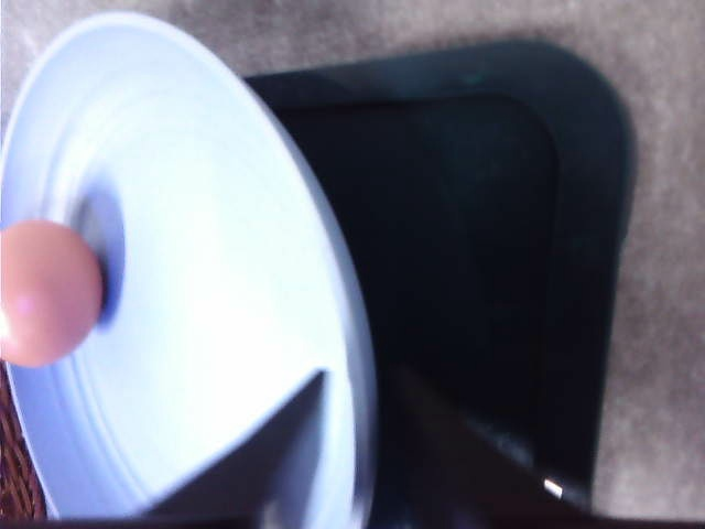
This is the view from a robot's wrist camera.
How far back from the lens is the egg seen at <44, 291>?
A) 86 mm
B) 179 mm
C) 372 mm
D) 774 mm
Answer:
B
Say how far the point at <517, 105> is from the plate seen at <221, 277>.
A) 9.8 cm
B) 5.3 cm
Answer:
A
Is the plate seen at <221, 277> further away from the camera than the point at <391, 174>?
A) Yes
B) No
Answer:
A
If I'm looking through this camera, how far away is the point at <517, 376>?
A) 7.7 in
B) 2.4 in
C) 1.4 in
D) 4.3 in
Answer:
D
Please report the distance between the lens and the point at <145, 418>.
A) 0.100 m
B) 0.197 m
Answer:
B
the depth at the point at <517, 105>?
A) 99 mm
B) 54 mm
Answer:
A
